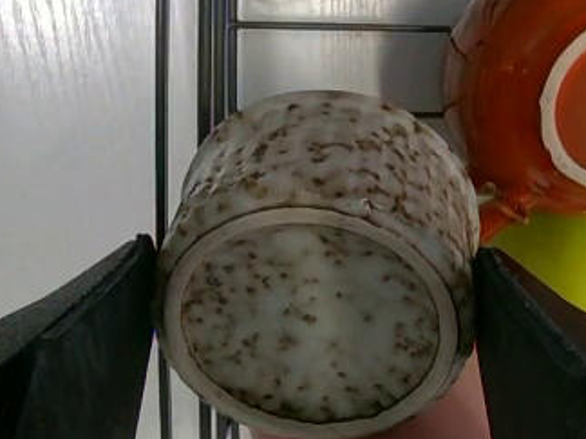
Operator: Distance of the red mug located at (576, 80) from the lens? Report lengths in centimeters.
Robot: I'd say 19.0 centimeters.
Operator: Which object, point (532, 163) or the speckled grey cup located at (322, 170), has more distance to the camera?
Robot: Point (532, 163) is further.
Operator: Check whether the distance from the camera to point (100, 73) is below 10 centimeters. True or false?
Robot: false
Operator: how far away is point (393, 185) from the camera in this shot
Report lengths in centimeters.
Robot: Maybe 12.7 centimeters.
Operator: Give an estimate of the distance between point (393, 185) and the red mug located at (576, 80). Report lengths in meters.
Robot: Straight line: 0.093 meters.
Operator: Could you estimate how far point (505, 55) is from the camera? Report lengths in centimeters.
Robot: 19.7 centimeters.
